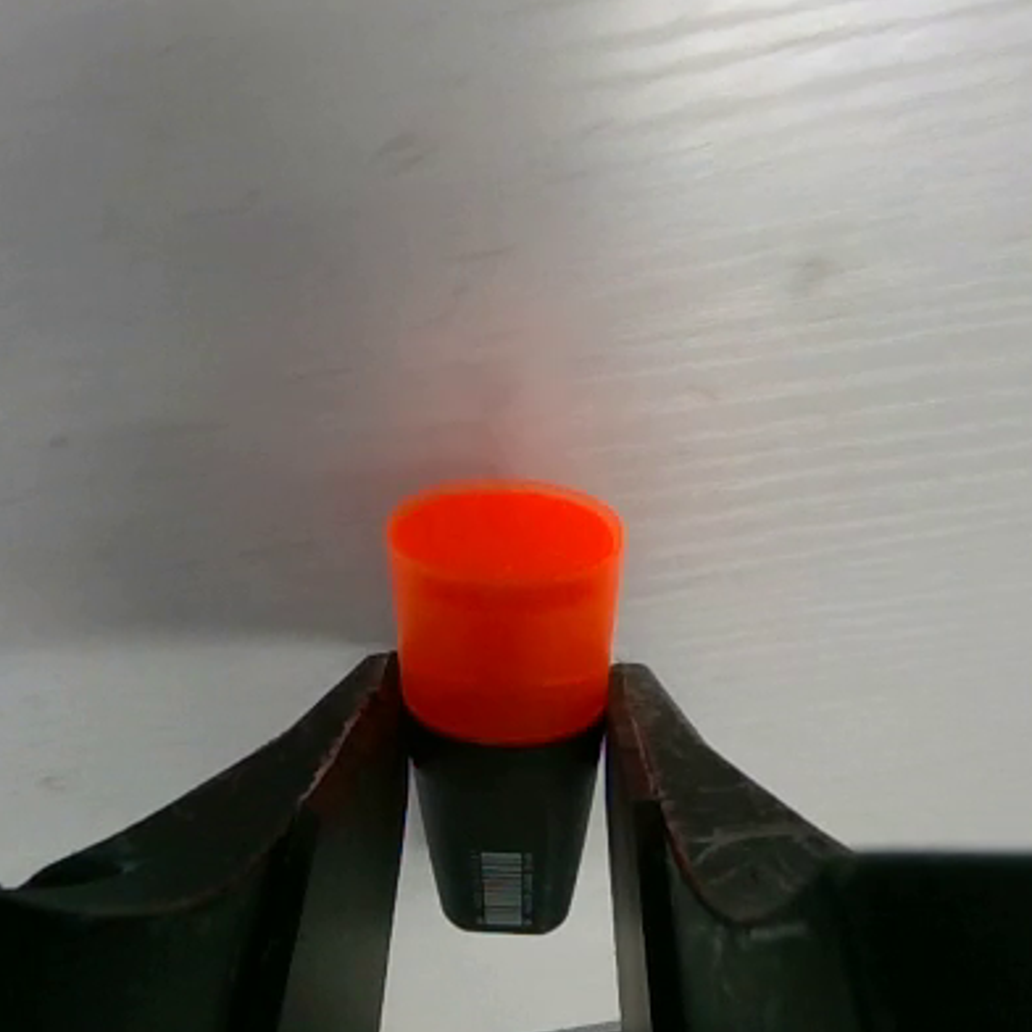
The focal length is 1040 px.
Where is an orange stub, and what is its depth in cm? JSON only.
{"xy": [504, 569], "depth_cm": 11.9}
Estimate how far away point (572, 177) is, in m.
0.11
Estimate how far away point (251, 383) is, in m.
0.12
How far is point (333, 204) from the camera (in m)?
0.11
